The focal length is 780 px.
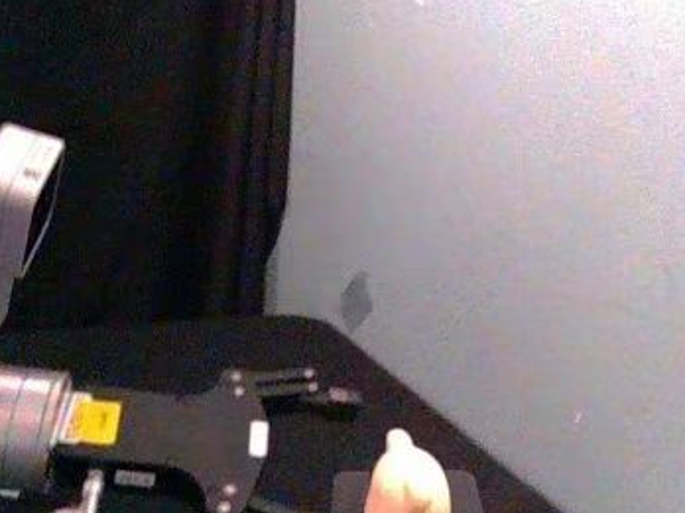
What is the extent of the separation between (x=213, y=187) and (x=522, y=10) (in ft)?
1.638

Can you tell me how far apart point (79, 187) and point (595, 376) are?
0.640 m

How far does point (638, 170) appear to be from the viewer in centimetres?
51.7

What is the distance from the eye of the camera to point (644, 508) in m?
0.526

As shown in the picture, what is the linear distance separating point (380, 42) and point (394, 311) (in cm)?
27.7

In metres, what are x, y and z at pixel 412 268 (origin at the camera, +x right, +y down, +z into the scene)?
(0.069, 0.011, 0.762)

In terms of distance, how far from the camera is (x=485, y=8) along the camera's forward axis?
64.7cm

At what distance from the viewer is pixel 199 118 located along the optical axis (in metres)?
0.973

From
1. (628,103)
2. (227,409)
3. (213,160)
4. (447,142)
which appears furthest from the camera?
(213,160)

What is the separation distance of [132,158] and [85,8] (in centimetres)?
17.9

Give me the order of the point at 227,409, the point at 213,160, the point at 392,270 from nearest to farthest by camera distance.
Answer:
1. the point at 227,409
2. the point at 392,270
3. the point at 213,160

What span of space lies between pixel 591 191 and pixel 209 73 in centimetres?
56.2

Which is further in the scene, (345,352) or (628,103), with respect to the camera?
(345,352)

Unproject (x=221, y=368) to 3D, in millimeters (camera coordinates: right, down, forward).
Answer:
(-119, 111, 771)

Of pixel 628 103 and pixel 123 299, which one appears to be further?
pixel 123 299

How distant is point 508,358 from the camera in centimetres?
64.4

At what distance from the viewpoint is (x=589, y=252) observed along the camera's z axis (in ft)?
1.836

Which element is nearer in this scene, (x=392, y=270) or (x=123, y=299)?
(x=392, y=270)

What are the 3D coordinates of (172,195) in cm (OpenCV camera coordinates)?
(-21.4, -7.7, 98.4)

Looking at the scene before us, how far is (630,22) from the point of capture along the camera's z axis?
0.516m

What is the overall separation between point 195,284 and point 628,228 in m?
0.637

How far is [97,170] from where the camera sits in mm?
932

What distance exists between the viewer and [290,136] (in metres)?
0.983
